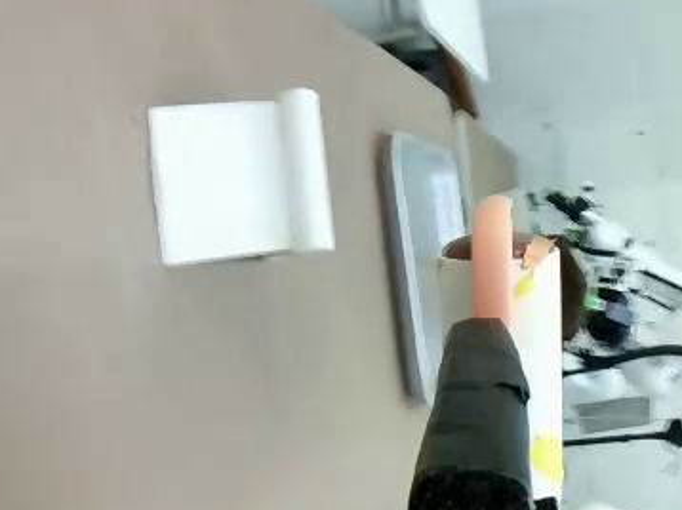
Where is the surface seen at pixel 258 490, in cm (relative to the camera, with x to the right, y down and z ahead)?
(-6.6, 17.6, 50.1)

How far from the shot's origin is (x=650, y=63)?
3.364 metres

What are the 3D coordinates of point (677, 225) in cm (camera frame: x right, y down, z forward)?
(177.4, -18.8, 337.7)

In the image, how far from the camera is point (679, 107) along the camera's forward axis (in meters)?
3.317

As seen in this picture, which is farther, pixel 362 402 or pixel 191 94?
pixel 362 402

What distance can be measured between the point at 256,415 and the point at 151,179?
0.648 feet

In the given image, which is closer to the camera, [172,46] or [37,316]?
[37,316]

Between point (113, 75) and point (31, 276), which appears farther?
point (113, 75)

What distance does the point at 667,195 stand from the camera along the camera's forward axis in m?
3.388

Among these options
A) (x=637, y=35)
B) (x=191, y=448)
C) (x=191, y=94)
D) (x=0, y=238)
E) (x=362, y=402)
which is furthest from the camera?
(x=637, y=35)

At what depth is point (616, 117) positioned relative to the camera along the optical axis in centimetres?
348.1

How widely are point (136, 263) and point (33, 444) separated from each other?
0.132m

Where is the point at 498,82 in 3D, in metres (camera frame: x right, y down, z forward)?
(0.867, -0.990, 3.775)

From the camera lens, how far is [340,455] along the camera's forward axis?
25.43 inches

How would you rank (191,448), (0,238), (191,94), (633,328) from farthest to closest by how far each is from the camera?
1. (633,328)
2. (191,94)
3. (191,448)
4. (0,238)

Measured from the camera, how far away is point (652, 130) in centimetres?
340.0

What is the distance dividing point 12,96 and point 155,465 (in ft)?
0.749

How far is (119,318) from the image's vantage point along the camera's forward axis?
1.280ft

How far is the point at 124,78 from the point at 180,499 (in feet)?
0.875

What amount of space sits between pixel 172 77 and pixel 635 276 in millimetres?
928

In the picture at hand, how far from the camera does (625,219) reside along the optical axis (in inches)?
137.94

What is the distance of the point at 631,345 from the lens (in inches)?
43.04

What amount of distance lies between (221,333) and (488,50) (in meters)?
3.628
